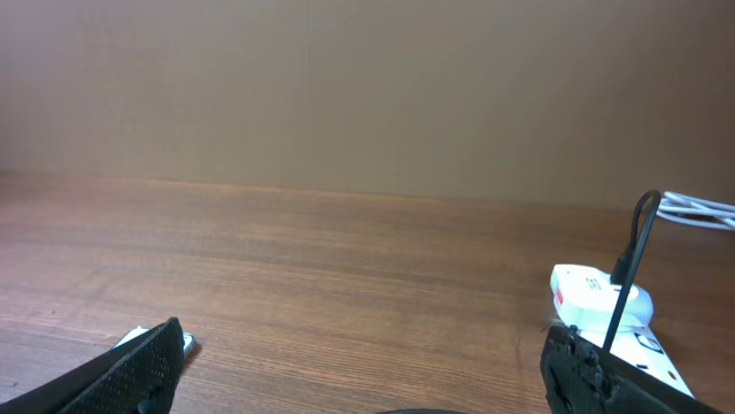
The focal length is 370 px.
Q1. Need depth of pixel (342, 104) from the camera. (Unit: mm) Format: JSON
A1. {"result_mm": 593}

Q2. Is pixel (147, 21) nearer to the point the photo was taken from than pixel (353, 280)? Format: JSON
A2. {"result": false}

Q3. Judge whether pixel (566, 155) lies more than 300 mm away from the camera. Format: JSON
A3. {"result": true}

Q4. What is the distance between the camera and pixel (433, 94)? (Unit: mm) Format: JSON
A4. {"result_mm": 560}

Q5. Determine whether pixel (362, 155) or pixel (203, 251) is closer to the camera. Format: JSON
A5. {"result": "pixel (203, 251)"}

